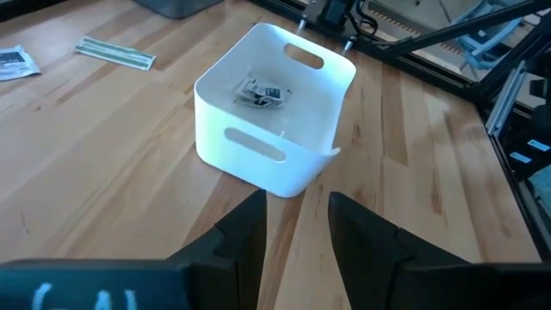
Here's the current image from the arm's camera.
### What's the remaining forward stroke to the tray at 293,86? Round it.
The tray at 293,86 is 32 cm ahead.

